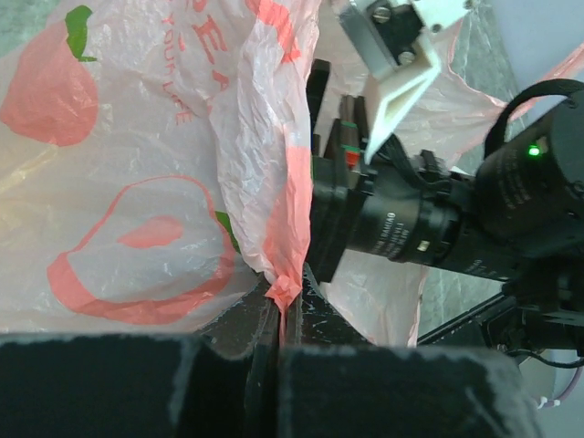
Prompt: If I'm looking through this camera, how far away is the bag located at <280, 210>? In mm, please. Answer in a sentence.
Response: From the lens, the bag located at <280, 210> is about 114 mm away.

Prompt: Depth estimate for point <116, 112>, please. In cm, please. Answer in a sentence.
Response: Relative to the camera, point <116, 112> sits at a depth of 21.4 cm.

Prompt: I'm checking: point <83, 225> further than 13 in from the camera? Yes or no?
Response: no

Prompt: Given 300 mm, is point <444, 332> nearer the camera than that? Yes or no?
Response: no

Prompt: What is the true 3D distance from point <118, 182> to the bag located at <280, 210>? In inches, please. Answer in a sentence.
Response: Between point <118, 182> and the bag located at <280, 210>, the distance is 5.5 in.

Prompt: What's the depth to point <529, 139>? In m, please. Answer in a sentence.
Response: In camera coordinates, point <529, 139> has a depth of 0.157 m.

